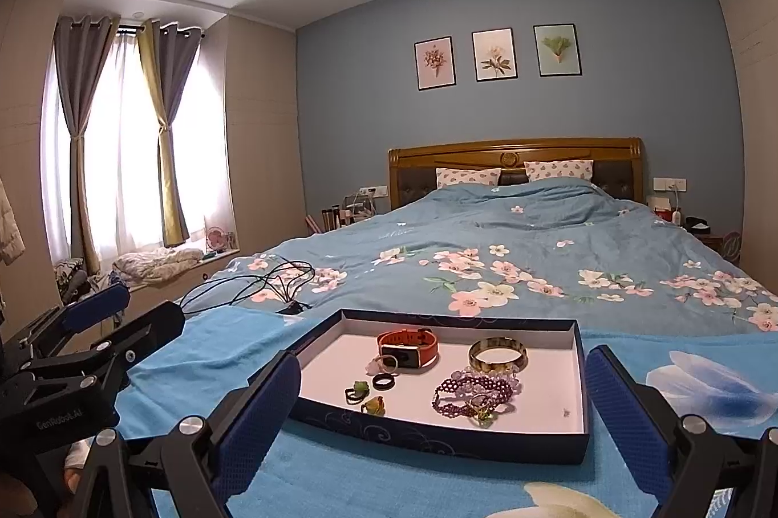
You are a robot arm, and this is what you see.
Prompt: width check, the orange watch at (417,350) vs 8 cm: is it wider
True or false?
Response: False

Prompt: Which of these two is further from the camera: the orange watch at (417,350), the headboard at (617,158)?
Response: The headboard

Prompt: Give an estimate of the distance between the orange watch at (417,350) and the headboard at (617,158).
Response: Approximately 215.8 cm

